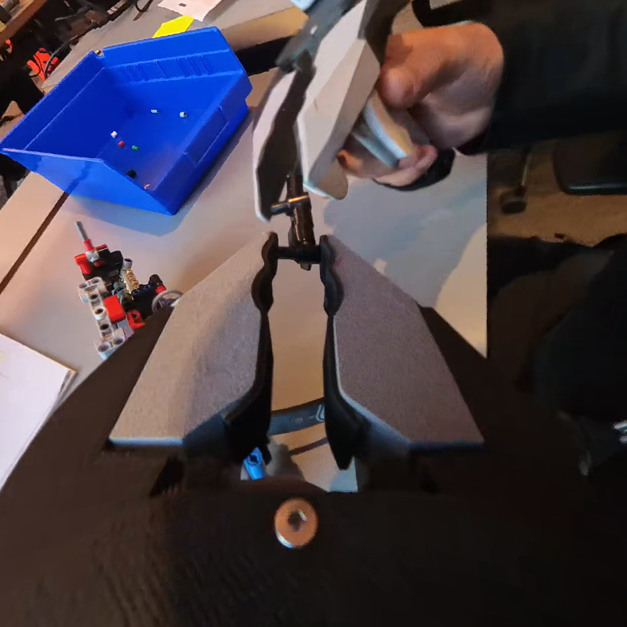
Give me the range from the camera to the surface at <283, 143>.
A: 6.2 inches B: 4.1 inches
A
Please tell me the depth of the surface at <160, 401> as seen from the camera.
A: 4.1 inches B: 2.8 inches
B
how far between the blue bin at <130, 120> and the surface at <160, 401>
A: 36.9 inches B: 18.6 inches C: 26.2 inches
C
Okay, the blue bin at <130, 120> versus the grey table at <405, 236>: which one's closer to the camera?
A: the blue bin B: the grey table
B
